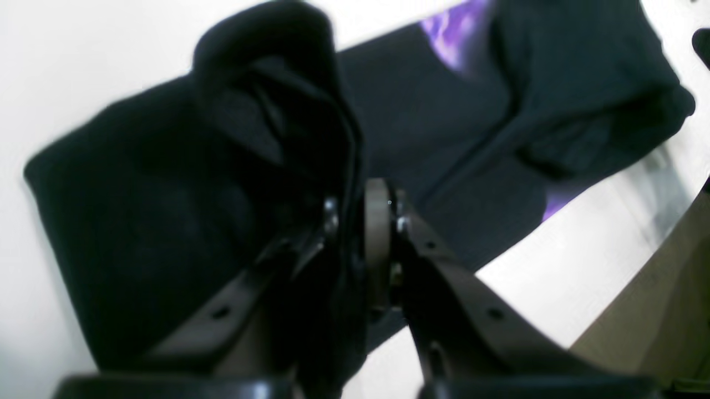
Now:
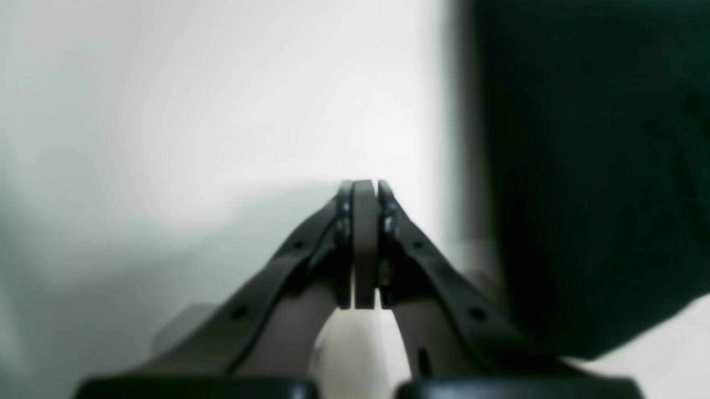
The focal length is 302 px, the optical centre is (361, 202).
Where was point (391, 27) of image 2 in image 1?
out of view
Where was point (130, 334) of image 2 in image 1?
out of view
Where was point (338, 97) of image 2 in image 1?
out of view
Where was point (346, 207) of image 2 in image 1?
on the gripper
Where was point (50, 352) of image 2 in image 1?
out of view
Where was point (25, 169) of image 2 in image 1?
out of view
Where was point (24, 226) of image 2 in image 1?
out of view
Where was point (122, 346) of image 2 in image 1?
out of view
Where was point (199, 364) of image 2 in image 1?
on the gripper
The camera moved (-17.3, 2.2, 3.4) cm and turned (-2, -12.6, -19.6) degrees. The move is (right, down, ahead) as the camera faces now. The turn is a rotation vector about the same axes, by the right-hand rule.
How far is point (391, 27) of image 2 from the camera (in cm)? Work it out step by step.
Same point in image 1: out of view, so can't triangulate
Estimated depth ≈ 13.3 cm
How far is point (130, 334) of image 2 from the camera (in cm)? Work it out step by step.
Same point in image 1: out of view, so can't triangulate
Estimated depth ≈ 12.1 cm
